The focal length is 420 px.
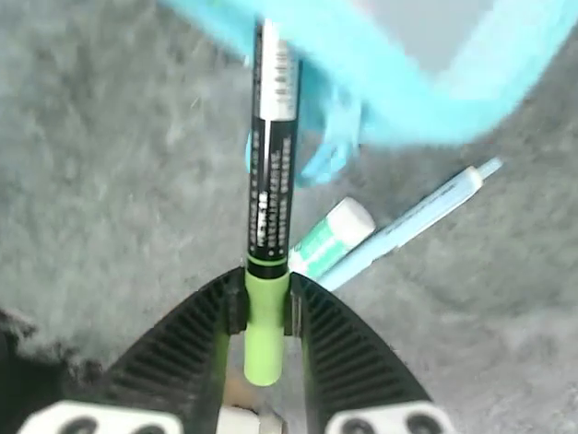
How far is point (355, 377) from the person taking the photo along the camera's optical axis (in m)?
0.090

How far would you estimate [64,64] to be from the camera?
17.4 cm

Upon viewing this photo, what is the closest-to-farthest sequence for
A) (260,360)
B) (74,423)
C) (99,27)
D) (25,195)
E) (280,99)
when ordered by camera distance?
(74,423)
(280,99)
(260,360)
(99,27)
(25,195)

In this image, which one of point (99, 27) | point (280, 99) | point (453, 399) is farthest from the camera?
point (453, 399)

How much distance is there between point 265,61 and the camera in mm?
97

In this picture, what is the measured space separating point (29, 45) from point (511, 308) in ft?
0.875

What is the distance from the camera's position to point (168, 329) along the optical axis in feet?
0.328

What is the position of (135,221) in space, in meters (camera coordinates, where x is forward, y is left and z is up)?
(0.213, 0.078, -0.002)

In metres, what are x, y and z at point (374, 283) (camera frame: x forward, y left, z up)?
(0.228, -0.046, -0.036)

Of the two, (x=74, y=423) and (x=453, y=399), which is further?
(x=453, y=399)

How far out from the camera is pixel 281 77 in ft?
0.323

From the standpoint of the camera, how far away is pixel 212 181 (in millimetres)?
200

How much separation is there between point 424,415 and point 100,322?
221mm

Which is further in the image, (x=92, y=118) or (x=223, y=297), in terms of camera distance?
(x=92, y=118)

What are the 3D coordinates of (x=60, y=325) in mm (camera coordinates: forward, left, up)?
(250, 137, -65)

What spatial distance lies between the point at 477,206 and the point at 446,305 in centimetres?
6.2

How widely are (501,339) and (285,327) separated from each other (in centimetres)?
17.4

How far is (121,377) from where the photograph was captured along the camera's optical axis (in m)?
0.085

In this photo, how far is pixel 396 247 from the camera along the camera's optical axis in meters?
0.215

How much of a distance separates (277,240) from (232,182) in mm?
91

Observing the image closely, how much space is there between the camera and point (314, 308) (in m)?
0.116

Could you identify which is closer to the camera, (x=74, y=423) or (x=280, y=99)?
(x=74, y=423)
